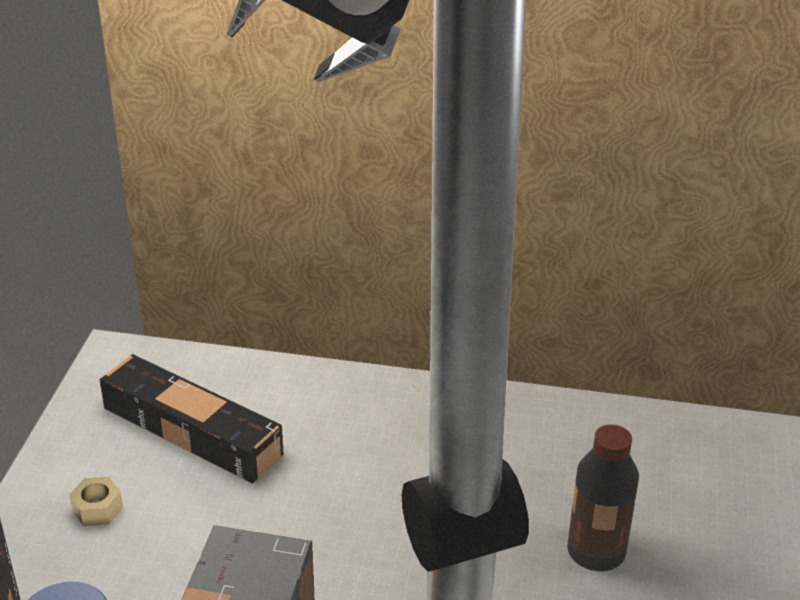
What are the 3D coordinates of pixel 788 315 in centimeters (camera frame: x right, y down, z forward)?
(41.1, 1.6, 136.7)

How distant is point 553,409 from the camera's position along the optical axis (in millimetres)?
1257

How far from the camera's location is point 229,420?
1.18 meters

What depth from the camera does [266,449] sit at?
1.17m

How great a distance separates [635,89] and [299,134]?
1.137ft

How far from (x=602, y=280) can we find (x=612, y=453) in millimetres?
388

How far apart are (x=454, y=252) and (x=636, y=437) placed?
1.814 ft

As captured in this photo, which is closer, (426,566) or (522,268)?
(426,566)

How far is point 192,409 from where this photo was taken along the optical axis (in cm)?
119.2

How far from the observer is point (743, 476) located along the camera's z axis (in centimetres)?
118.6

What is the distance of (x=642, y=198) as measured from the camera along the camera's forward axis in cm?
131.4

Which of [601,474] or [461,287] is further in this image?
[601,474]

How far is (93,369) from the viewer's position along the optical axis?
1297 mm

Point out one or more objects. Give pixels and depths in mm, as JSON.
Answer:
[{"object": "bottle", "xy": [603, 501], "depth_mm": 1044}, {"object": "nut", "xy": [98, 509], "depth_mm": 1117}]

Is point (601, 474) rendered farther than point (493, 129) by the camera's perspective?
Yes

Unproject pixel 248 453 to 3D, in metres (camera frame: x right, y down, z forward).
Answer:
(-0.135, 0.136, 1.148)

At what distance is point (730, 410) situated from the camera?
1258mm

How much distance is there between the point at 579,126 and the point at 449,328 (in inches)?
22.37
